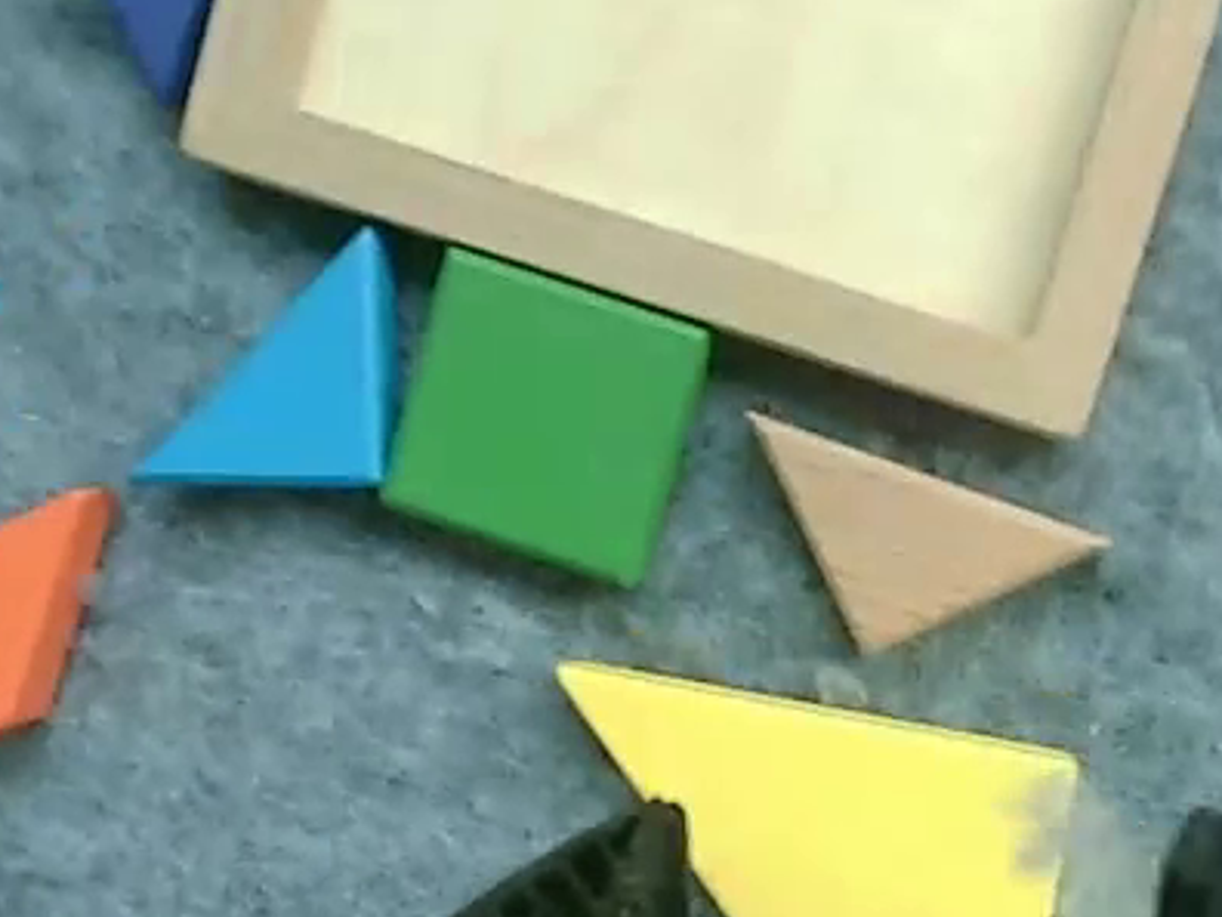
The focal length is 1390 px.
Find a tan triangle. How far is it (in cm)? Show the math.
Location: (911, 548)
Edges: (868, 654), (931, 476)
Size in the image = sqrt((931 - 868)^2 + (654 - 476)^2) = 189 px
True size ≈ 2.4 cm
Distance = focal length * true size / size in the image = 1390 * 2.4 / 189 = 17.7 cm
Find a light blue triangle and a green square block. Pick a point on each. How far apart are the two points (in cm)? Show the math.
Light blue triangle: at (300, 412), depth ≈ 18.0 cm
Green square block: at (547, 409), depth ≈ 17.6 cm
Offset in the image plane ≈ 3.2 cm
Depth offset = 18.0 - 17.6 = 0.4 cm
Straight-line distance = sqrt(offset in the image plane^2 + depth offset^2) = sqrt(3.2^2 + 0.4^2) = 3.2 cm
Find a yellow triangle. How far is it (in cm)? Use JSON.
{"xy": [856, 841], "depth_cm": 18.0}
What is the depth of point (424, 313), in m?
0.19
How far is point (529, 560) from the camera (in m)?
0.19
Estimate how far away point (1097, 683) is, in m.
0.18
